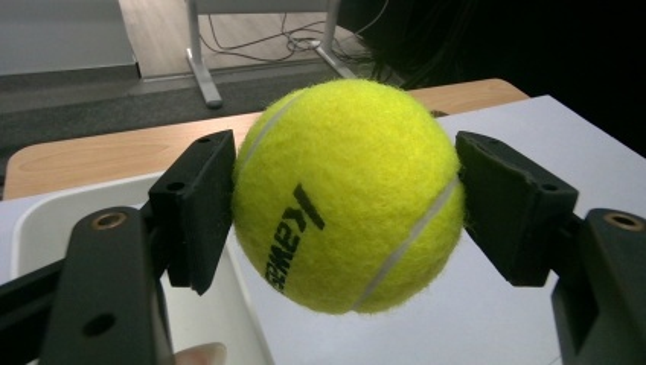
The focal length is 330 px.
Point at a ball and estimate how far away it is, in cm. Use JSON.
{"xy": [346, 192], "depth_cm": 6.2}
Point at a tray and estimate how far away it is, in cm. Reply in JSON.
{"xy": [47, 228], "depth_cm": 18.3}
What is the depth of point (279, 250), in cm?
6.9
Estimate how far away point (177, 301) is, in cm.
24.3
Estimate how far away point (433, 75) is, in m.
1.621
